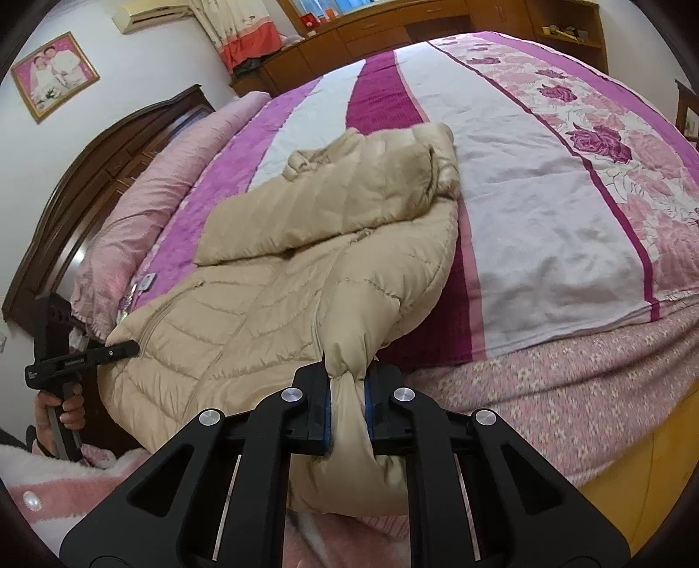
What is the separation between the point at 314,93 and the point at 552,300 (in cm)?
127.7

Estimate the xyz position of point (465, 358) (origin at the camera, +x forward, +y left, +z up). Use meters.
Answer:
(0.213, -0.106, -0.072)

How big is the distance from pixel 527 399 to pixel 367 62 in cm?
160.4

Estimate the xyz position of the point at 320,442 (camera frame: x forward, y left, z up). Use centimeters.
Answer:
(6.7, 0.7, -4.8)

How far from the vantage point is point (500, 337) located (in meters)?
0.20

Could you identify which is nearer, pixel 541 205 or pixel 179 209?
pixel 541 205

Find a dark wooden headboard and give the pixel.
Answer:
(109, 171)

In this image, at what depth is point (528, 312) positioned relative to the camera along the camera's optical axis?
0.651 ft

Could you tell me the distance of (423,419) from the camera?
67 millimetres

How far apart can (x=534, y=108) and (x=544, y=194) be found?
0.27 metres

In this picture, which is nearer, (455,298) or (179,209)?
(455,298)

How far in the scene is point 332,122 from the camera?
64.8 cm

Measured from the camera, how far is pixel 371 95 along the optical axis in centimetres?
66.2

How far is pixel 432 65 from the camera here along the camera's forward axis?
2.171ft

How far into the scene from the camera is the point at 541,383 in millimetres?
164

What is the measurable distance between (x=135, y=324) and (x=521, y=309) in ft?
1.45

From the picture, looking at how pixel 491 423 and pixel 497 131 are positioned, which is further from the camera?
pixel 497 131

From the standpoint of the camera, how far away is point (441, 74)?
56.8cm
